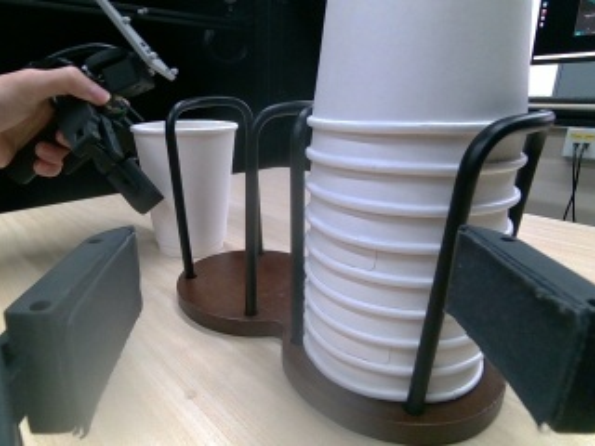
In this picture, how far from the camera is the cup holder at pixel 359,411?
16.8cm.
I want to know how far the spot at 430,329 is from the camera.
15.4cm.
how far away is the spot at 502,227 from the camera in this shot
16.0cm.
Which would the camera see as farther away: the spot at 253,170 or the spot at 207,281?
The spot at 207,281.
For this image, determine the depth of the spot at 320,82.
16.1cm.
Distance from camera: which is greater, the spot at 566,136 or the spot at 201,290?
The spot at 566,136.
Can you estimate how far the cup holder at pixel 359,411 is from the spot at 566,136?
141.6cm.
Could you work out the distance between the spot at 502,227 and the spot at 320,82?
8.9cm.
